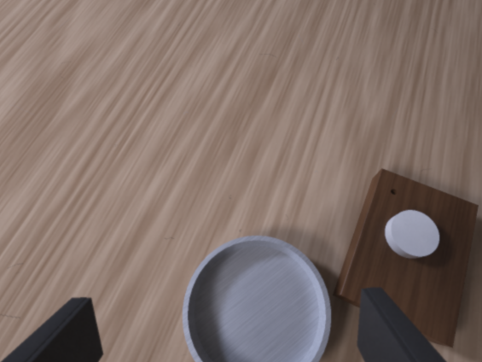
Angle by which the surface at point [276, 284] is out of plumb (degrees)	90
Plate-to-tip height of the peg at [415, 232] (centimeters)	0.9
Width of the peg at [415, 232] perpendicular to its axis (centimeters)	3.1
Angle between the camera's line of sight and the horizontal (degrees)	66
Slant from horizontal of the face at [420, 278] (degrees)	0
